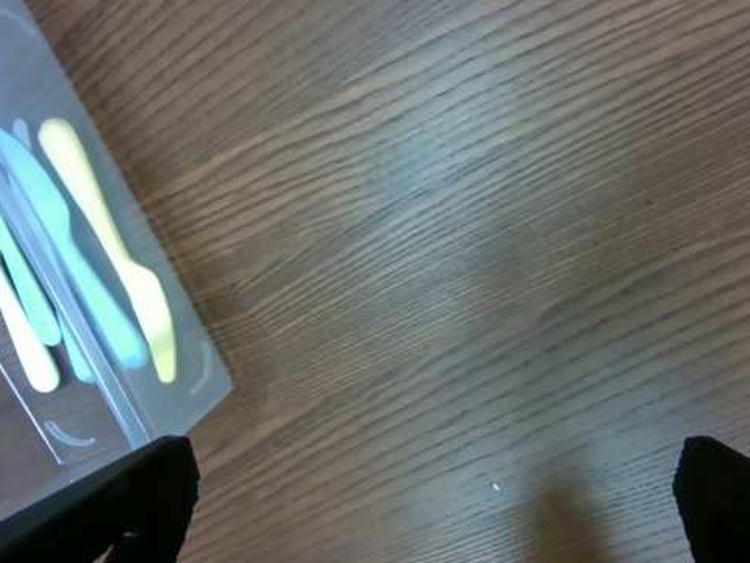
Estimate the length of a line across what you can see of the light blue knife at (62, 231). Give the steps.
Physical size: about 17.0 cm
Endpoints: (5, 132), (140, 366)
Size in the image = sqrt((140 - 5)^2 + (366 - 132)^2) = 270 px
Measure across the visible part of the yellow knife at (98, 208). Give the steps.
Physical size: about 16.6 cm
Endpoints: (53, 120), (176, 362)
Size in the image = sqrt((176 - 53)^2 + (362 - 120)^2) = 271 px
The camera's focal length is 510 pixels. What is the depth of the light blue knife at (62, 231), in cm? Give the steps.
Distance from the camera = focal length * physical size / size in the image = 510 * 17.0 / 270 = 32.1 cm
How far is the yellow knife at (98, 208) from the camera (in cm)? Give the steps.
Distance from the camera = focal length * physical size / size in the image = 510 * 16.6 / 271 = 31.2 cm
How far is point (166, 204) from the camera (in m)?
0.317
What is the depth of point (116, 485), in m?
0.073
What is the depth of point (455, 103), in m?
0.278
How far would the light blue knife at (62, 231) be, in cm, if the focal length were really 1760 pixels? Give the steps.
Distance from the camera = focal length * physical size / size in the image = 1760 * 17.0 / 270 = 110.8 cm
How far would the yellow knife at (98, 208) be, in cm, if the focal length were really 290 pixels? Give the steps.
Distance from the camera = focal length * physical size / size in the image = 290 * 16.6 / 271 = 17.8 cm
